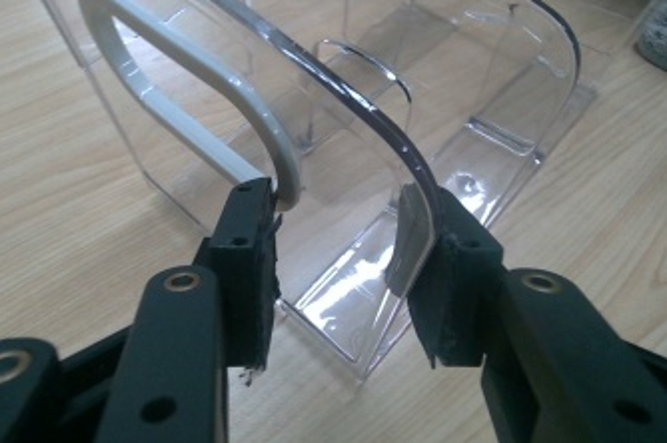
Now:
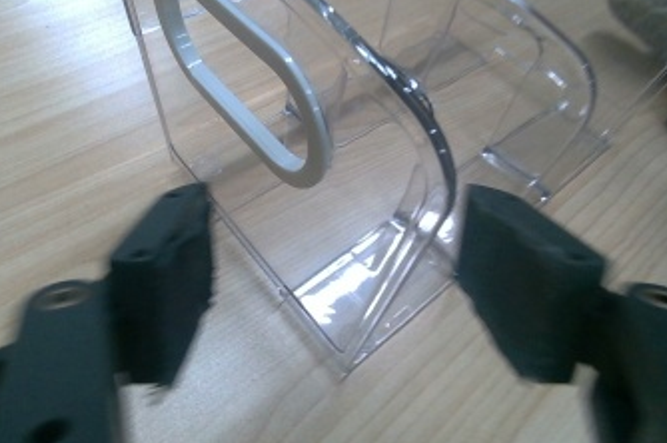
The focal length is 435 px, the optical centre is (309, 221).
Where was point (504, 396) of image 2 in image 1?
hidden
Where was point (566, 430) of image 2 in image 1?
hidden
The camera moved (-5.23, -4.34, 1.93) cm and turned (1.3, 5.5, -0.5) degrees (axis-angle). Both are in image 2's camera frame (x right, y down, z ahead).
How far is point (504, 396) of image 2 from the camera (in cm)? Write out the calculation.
Same point in image 1: hidden, so can't triangulate
Depth by eye ≈ 18.9 cm
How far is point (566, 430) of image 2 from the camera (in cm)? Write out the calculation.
Same point in image 1: hidden, so can't triangulate
Depth by eye ≈ 18.4 cm
